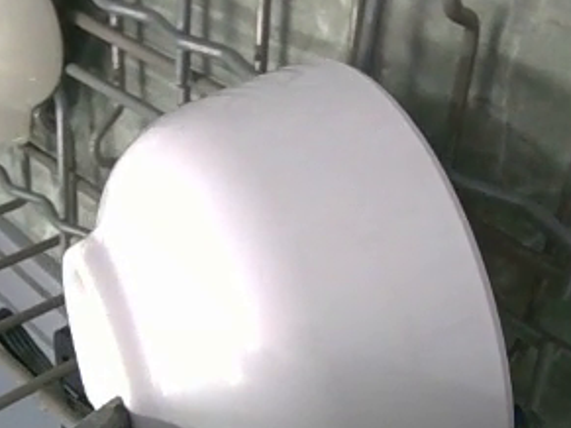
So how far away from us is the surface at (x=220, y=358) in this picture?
roughly 12.4 centimeters
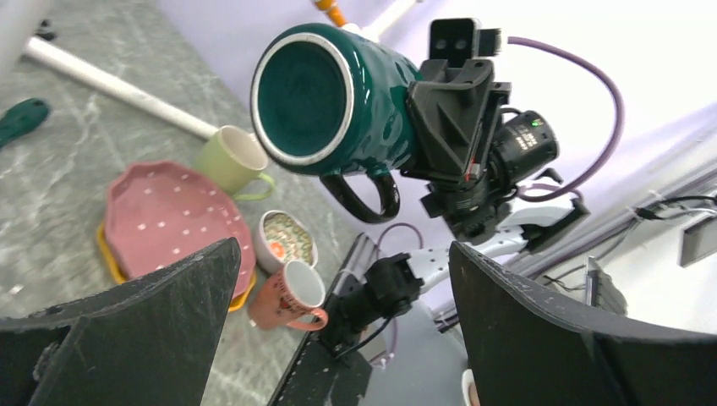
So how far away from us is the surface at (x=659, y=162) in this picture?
roughly 77.7 centimeters
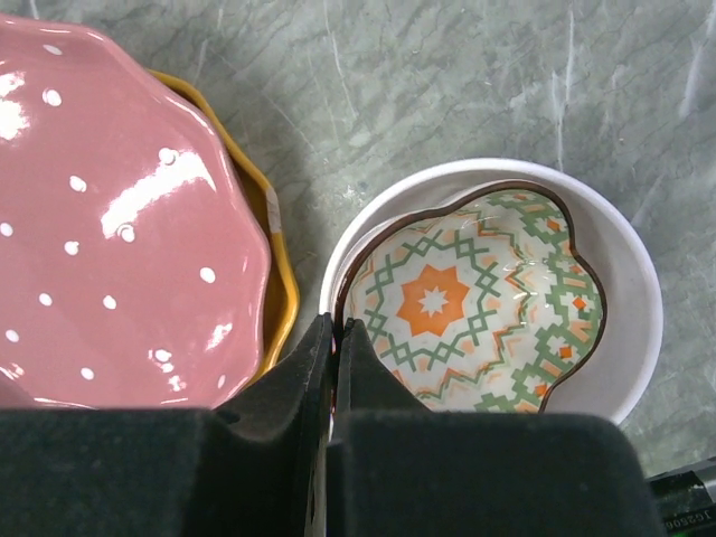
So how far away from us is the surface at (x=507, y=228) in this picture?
roughly 16.7 centimeters
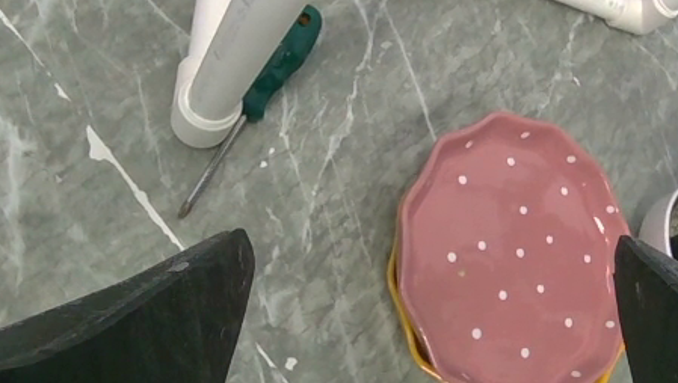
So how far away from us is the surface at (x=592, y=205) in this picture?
roughly 45.8 centimeters
